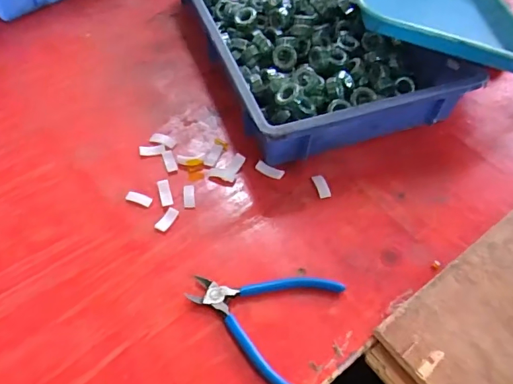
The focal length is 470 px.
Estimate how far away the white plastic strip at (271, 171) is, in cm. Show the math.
Edge pixels: (255, 164), (282, 176)
Actual span ≈ 3.6 cm
Span in the image = √((282 - 255)² + (176 - 164)²) = 30 px
Distance = focal length · actual span / span in the image = 470 · 3.6 / 30 = 56.4 cm
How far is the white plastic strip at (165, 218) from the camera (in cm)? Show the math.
Edge pixels: (176, 209), (158, 230)
Actual span ≈ 3.1 cm
Span in the image = √((176 - 158)² + (230 - 209)²) = 28 px
Distance = focal length · actual span / span in the image = 470 · 3.1 / 28 = 52.0 cm
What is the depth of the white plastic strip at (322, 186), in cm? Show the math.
Edge pixels: (316, 175), (326, 198)
Actual span ≈ 2.9 cm
Span in the image = √((326 - 316)² + (198 - 175)²) = 25 px
Distance = focal length · actual span / span in the image = 470 · 2.9 / 25 = 54.5 cm
